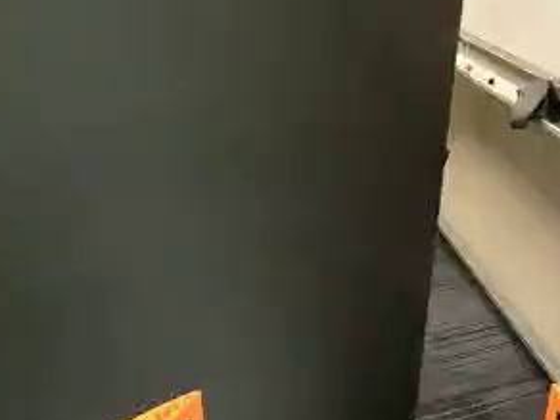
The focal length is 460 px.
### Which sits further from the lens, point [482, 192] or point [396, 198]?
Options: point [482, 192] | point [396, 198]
point [482, 192]

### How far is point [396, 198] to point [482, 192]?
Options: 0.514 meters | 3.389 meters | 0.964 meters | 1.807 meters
0.964 meters

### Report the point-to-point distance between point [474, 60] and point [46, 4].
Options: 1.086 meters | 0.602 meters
1.086 meters

